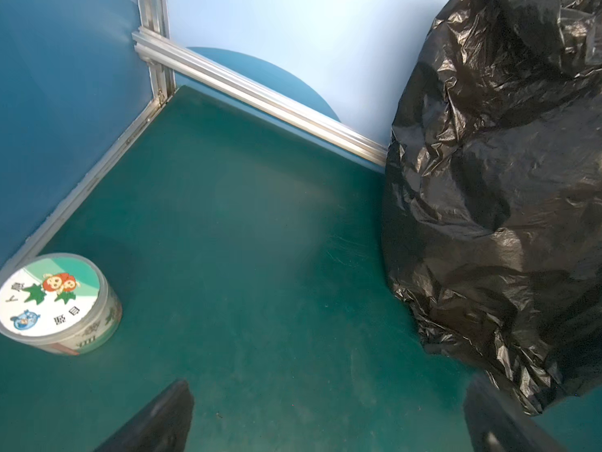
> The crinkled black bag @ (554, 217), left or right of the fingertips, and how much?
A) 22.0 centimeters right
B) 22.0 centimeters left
A)
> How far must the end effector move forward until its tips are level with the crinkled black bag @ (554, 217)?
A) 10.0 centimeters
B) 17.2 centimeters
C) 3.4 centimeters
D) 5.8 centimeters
B)
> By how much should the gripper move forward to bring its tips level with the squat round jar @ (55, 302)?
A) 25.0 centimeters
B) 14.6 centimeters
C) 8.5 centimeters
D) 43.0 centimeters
B)
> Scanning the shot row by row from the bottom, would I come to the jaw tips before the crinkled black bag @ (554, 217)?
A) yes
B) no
A)
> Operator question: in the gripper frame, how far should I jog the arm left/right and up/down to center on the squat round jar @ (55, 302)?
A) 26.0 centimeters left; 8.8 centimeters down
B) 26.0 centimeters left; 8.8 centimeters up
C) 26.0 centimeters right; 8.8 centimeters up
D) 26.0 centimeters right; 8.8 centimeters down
A)
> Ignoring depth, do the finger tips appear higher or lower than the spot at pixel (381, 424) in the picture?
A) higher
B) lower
A)
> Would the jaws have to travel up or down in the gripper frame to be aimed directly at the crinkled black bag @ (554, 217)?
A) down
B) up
A)
